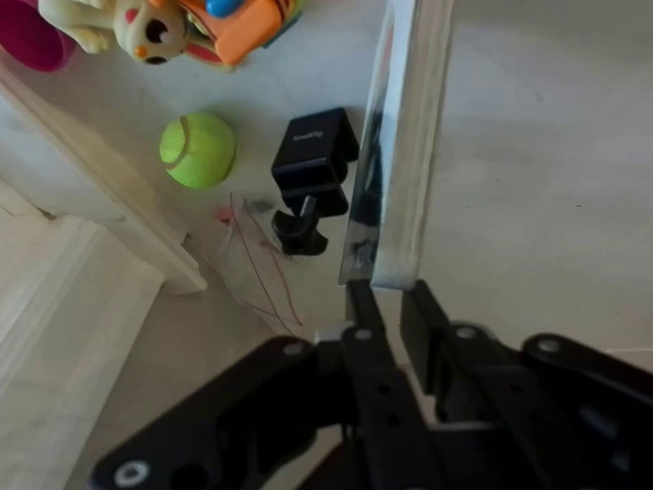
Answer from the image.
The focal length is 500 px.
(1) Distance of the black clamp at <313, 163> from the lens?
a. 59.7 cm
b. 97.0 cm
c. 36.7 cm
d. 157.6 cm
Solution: c. 36.7 cm
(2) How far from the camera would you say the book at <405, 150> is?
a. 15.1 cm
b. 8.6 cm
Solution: a. 15.1 cm
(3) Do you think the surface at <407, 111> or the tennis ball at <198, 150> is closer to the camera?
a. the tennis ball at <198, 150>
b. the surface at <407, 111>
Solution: b. the surface at <407, 111>
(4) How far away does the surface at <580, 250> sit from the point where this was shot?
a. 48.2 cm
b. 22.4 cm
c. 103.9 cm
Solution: a. 48.2 cm
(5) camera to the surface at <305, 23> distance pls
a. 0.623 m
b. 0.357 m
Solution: b. 0.357 m
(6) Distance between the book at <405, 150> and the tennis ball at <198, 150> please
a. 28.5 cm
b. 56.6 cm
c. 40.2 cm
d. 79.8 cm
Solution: a. 28.5 cm
